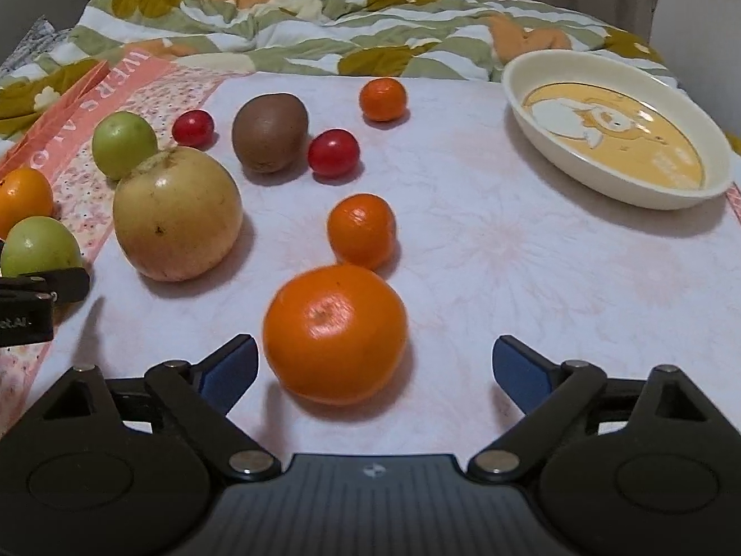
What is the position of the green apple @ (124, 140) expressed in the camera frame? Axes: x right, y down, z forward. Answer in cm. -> [-17.7, -7.2, 25.6]
